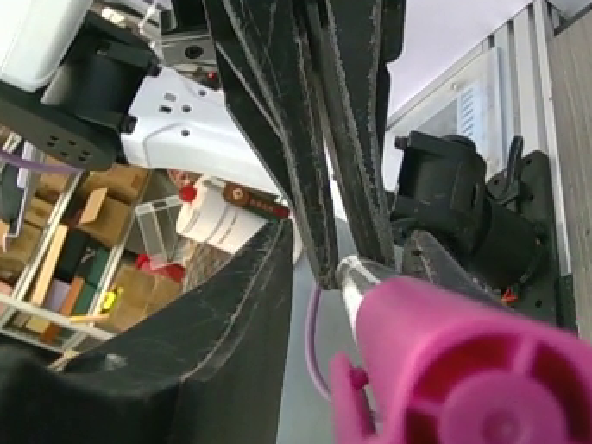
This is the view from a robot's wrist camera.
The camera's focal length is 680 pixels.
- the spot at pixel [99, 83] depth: 47.5 cm
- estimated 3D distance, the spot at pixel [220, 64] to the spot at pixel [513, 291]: 38.9 cm
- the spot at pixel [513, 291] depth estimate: 52.5 cm
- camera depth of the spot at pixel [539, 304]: 50.8 cm
